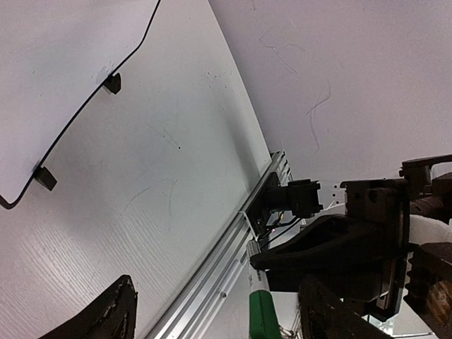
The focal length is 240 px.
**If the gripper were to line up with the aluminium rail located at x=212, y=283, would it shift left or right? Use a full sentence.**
The aluminium rail located at x=212, y=283 lies to the gripper's left.

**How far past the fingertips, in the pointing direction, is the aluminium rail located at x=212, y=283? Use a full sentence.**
The aluminium rail located at x=212, y=283 lies ahead of the gripper tips, along the gripper axis, by 8.0 inches.

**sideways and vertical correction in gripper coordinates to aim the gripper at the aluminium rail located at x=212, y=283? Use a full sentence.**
To line the gripper up with the aluminium rail located at x=212, y=283 in its own frame, it should move 0.6 inches left and 10.7 inches down.

